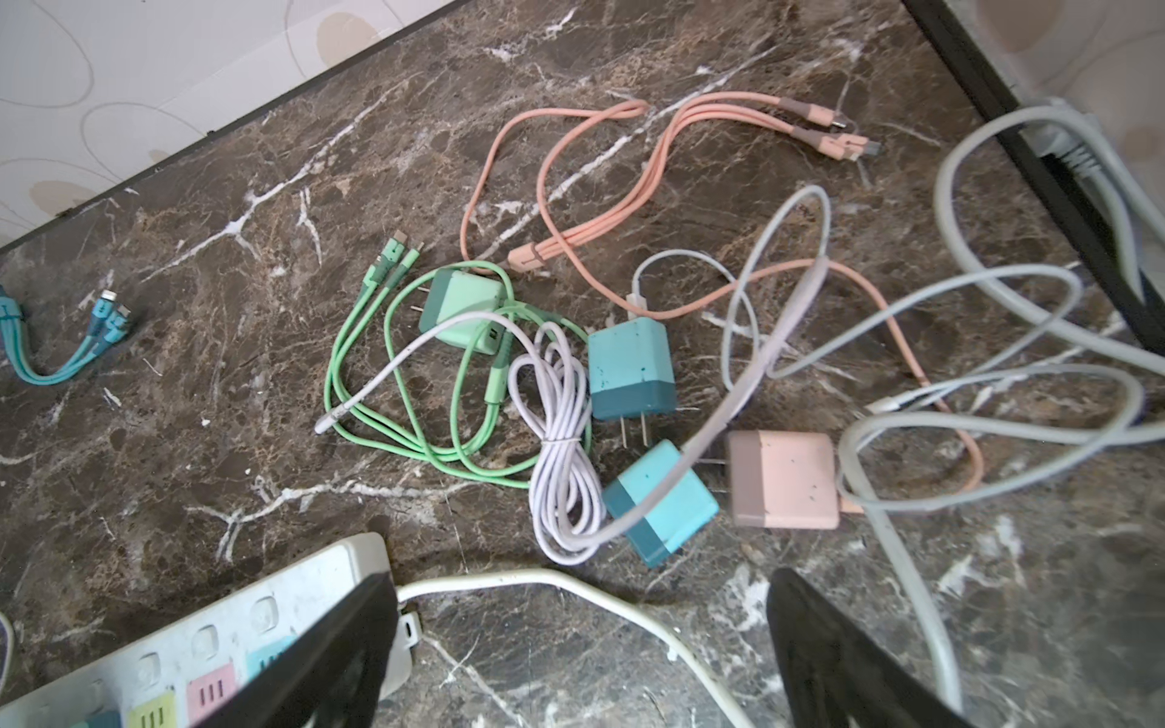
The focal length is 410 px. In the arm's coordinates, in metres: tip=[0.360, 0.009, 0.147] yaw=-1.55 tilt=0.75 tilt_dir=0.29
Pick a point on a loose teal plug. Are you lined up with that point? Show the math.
Loose teal plug: at (682, 508)
Where the gripper would land if lowered vertically: (628, 533)
Offset right in the image: about 0.024 m
Offset up in the image: about 0.009 m
Image right, in the arm's axes = (cos(yaw), sin(yaw)) = (cos(-1.55), sin(-1.55)) = (0.021, -1.000)
Image up, in the arm's axes = (-sin(yaw), cos(yaw)) = (1.000, 0.021)
Move = offset right * image right + offset up * image up = 0.024 * (0.021, -1.000) + 0.009 * (1.000, 0.021) = (0.010, -0.024) m
Target = tip + move = (0.360, 0.009) + (0.010, -0.024) = (0.370, -0.015) m
Distance to move = sqrt(0.010^2 + (-0.024)^2) = 0.026 m
Lined up (within 0.02 m)? 0.026 >= 0.02, so no
